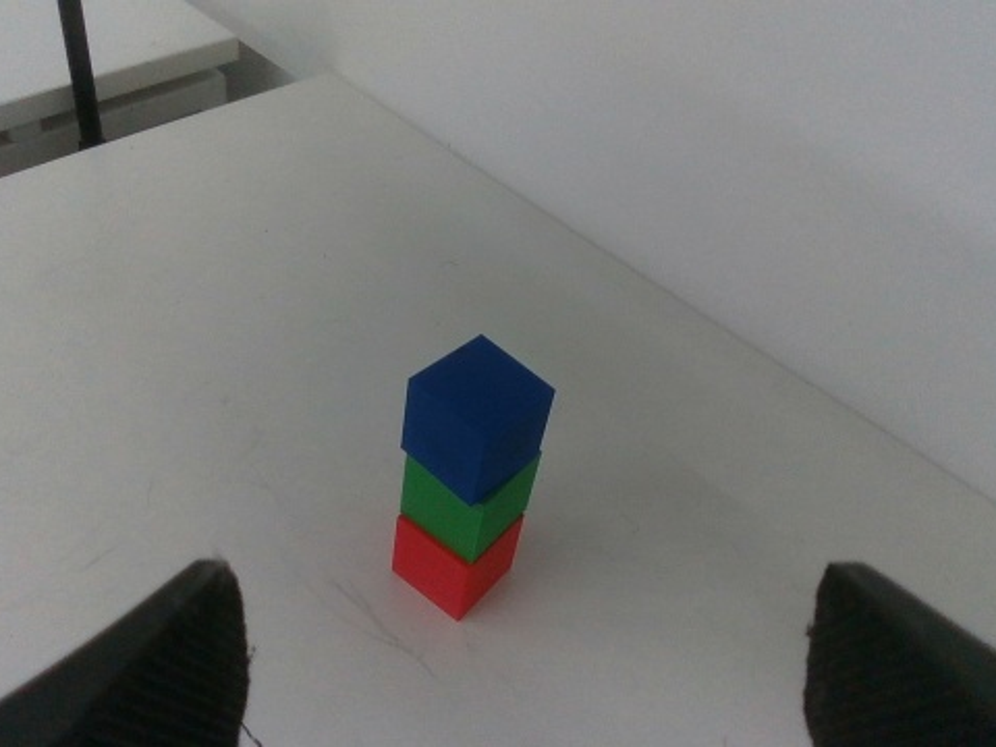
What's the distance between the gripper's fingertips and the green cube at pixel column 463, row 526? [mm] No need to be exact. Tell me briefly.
I estimate 359 mm.
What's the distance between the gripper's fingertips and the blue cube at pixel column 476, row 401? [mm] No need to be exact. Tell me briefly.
I estimate 308 mm.
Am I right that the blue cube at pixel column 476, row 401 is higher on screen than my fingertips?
Yes.
